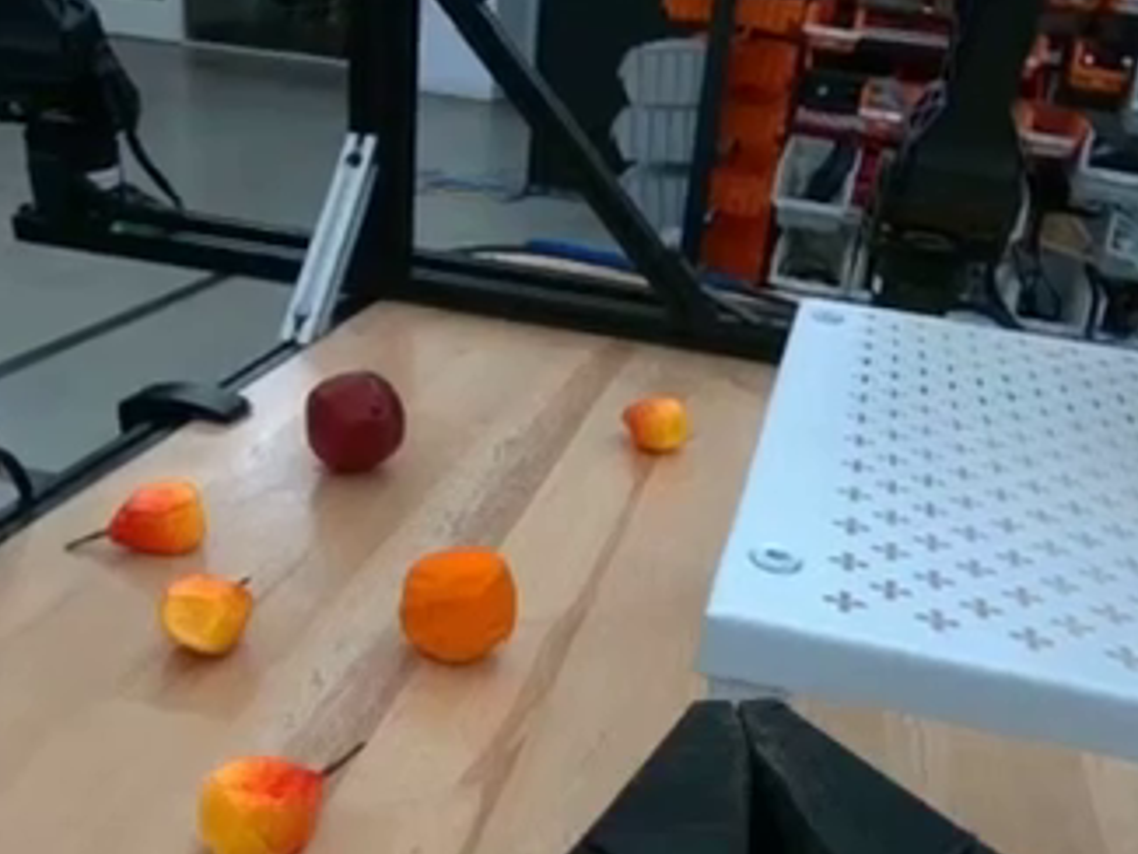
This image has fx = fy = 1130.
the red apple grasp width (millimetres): 45
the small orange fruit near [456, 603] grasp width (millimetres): 40
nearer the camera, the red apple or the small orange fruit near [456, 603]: small orange fruit
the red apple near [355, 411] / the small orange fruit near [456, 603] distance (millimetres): 171
